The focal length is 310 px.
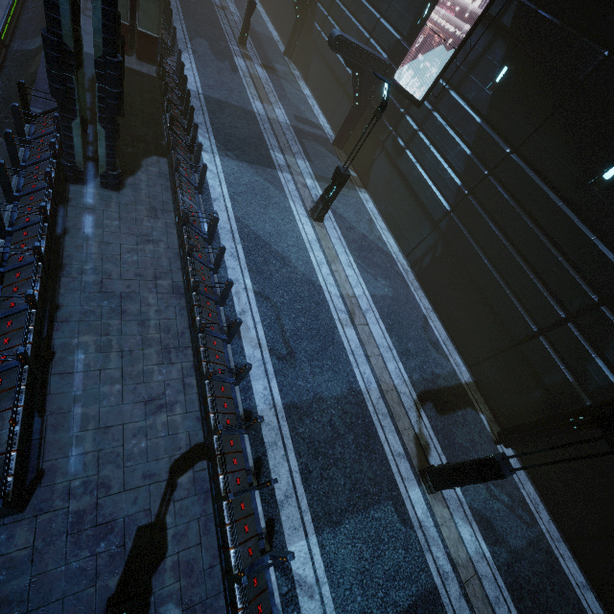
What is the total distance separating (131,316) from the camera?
7688mm

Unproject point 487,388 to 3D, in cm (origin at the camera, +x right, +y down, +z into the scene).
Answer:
(715, 321, 1214)

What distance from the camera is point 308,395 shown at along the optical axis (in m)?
8.70

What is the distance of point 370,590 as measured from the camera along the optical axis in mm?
6742

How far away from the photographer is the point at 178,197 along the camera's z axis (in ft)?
31.7

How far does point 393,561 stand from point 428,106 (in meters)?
17.2

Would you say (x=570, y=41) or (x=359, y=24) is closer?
(x=570, y=41)

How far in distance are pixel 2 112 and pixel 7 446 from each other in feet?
39.4

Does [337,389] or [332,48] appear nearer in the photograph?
[337,389]

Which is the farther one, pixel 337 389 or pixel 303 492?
pixel 337 389

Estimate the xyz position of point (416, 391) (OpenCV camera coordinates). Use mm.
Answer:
(3835, 2964, 10719)

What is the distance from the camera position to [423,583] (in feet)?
24.0

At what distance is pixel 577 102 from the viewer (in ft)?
32.1

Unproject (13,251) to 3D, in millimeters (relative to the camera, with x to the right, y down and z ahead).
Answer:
(-6582, -1239, 6895)

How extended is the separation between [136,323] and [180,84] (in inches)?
501

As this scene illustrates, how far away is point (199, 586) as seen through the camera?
5.55 m

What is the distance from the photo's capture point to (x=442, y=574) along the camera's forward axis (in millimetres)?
7645

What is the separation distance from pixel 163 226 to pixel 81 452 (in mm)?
6544

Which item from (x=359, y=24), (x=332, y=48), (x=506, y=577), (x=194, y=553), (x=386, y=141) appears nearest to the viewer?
(x=194, y=553)

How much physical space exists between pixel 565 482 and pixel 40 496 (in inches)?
556

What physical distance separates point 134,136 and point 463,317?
580 inches

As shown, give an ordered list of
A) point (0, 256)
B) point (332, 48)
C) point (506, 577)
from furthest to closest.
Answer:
point (332, 48) > point (506, 577) > point (0, 256)

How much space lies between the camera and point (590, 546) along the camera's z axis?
9531mm
